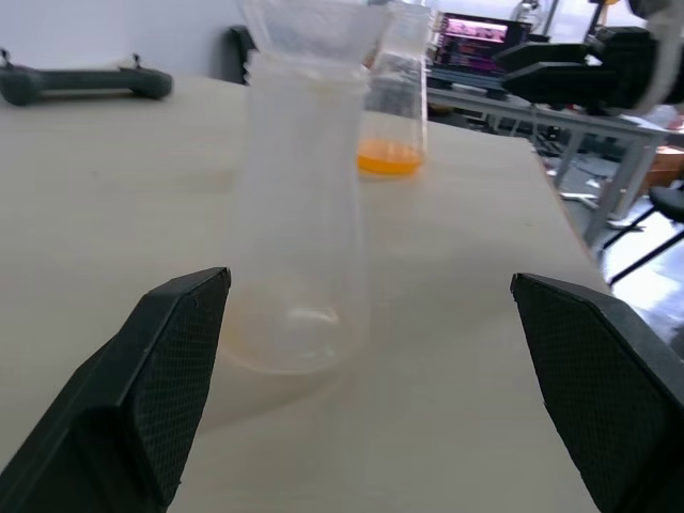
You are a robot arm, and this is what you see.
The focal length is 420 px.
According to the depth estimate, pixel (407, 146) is 19 in from the camera.
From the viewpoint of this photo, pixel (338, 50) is 6 in away.
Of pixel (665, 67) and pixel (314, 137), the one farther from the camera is pixel (665, 67).
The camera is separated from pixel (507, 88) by 12 in.
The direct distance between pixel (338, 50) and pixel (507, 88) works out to 8 in.
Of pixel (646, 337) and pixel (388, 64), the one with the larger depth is pixel (388, 64).
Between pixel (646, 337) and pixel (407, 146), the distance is 17 in.
